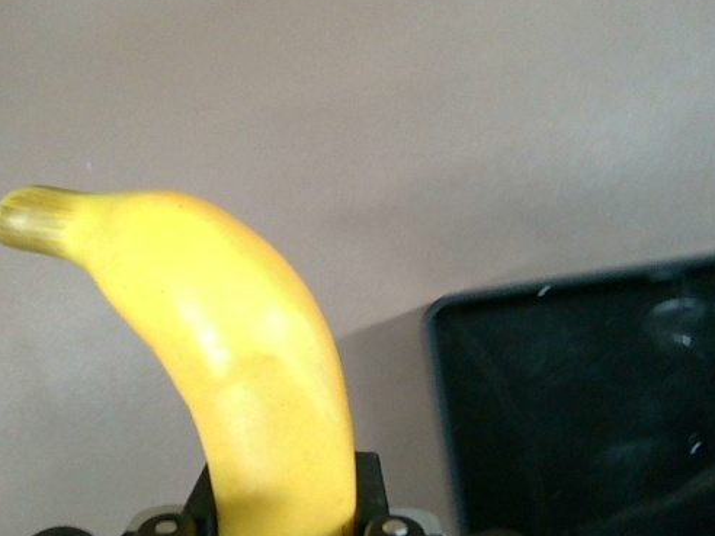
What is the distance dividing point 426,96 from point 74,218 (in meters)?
0.262

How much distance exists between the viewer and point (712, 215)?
0.351 meters

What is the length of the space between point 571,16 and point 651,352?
210mm

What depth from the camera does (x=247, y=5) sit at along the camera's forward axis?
357 mm

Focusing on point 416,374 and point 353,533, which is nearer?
point 353,533

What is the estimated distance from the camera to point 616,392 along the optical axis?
1.158 feet

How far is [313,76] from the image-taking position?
356 mm

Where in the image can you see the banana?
[253, 369]

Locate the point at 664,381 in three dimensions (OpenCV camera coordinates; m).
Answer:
(0.189, 0.070, 0.352)

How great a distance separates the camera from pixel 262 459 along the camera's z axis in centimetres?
12.6

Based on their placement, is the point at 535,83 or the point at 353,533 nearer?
the point at 353,533

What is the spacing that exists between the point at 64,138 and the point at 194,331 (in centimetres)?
29.8

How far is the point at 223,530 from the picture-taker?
0.421ft

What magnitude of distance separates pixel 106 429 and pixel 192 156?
189 mm

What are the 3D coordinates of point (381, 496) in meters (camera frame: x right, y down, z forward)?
(0.006, 0.055, 0.135)

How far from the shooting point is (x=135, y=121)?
0.359 metres

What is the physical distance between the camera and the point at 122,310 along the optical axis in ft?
0.438
